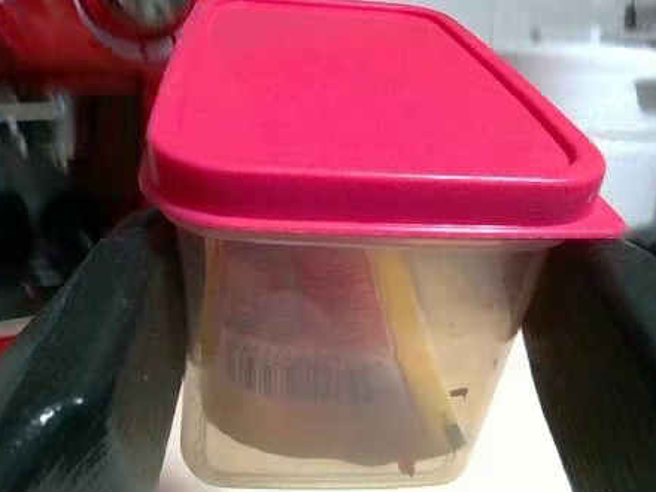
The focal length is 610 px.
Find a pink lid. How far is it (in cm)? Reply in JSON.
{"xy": [310, 115], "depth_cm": 8.7}
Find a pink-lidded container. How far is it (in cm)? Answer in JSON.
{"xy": [367, 185], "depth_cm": 7.1}
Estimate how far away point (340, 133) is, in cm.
8.2
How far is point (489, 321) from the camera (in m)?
0.090
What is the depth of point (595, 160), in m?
0.080
